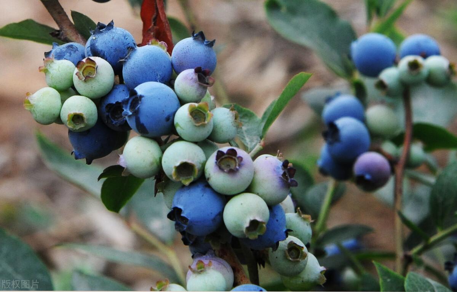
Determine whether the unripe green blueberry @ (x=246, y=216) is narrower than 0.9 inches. Yes.
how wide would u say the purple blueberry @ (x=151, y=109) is 0.5 inches.
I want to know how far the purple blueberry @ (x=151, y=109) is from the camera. 7.1 inches.
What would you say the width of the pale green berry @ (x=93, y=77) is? 0.4 inches.
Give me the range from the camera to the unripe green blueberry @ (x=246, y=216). 6.9 inches.
